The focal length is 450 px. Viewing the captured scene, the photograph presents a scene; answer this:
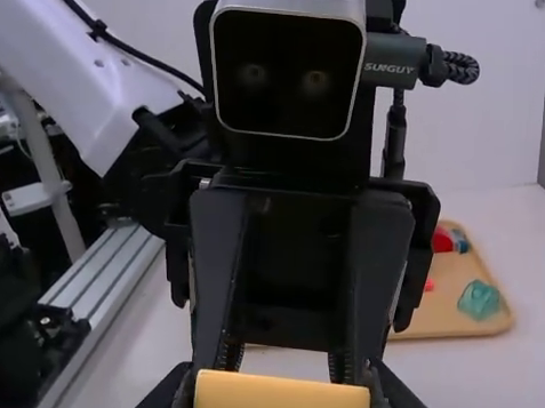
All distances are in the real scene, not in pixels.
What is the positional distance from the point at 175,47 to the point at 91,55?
53.6cm

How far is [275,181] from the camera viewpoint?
159mm

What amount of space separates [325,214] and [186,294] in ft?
0.223

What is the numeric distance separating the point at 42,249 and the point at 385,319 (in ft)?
4.081

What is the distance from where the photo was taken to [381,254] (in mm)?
132

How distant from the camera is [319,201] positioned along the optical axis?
152mm

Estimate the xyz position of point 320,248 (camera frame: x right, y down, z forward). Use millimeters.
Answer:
(17, 16, 161)

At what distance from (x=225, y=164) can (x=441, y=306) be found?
444mm

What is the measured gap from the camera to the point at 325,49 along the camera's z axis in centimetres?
12.1

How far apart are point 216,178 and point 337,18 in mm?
67

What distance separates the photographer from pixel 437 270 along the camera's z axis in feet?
1.971

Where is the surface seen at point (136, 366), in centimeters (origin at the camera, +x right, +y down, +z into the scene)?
(-16.0, 19.1, 52.0)

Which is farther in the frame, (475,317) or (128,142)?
(475,317)

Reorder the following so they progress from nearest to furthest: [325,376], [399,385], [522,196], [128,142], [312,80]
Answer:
[399,385], [312,80], [128,142], [325,376], [522,196]

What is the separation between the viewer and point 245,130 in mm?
141

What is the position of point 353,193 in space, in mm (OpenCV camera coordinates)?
(28, -3, 154)

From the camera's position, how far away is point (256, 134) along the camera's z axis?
157 mm

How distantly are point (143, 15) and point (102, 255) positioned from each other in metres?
0.394

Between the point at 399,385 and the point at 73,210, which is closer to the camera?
the point at 399,385

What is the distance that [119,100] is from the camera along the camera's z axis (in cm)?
24.4

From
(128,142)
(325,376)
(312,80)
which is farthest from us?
(325,376)

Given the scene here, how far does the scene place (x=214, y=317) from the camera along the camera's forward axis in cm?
11.3

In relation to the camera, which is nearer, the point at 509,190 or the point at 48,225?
the point at 509,190
